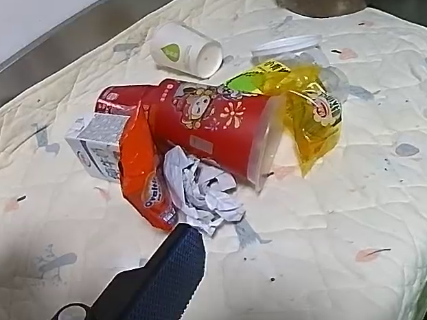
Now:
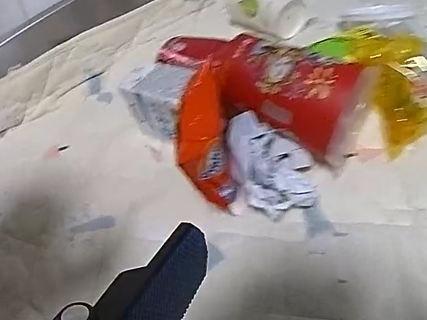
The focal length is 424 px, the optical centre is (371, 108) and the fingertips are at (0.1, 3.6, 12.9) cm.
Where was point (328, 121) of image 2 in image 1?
[244, 147]
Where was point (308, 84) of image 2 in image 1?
[224, 117]
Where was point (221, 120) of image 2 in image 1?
[156, 156]
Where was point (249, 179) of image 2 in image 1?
[185, 203]
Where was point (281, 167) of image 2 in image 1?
[210, 191]
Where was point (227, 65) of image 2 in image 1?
[155, 108]
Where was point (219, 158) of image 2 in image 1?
[157, 188]
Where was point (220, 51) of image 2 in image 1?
[148, 96]
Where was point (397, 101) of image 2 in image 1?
[303, 122]
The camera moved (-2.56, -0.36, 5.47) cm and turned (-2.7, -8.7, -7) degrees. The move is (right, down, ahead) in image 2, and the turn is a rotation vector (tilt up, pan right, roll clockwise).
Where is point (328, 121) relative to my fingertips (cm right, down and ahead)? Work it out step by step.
Match in image 1: (244, 147)
Lens distortion: too large to triangulate
Depth ≈ 29.2 cm
Right of the camera = (x − centre x) × depth / focal length = (328 − 371) × 29.2 / 424 = -3.0 cm
Down from the camera = (y − centre y) × depth / focal length = (121 − 108) × 29.2 / 424 = 0.9 cm
Offset = (right, down, depth) − fingertips = (-3.0, 0.9, 29.2) − (0.1, 3.6, 12.9) = (-3.1, -2.7, 16.3) cm
Between the fingers? no
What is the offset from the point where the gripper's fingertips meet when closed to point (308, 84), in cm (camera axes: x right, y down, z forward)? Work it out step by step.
Match in image 1: (224, 117)
Lens distortion: too large to triangulate
Depth ≈ 29.6 cm
Right of the camera = (x − centre x) × depth / focal length = (308 − 371) × 29.6 / 424 = -4.4 cm
Down from the camera = (y − centre y) × depth / focal length = (84 − 108) × 29.6 / 424 = -1.7 cm
Offset = (right, down, depth) − fingertips = (-4.4, -1.7, 29.6) − (0.1, 3.6, 12.9) = (-4.5, -5.3, 16.7) cm
Between the fingers? no
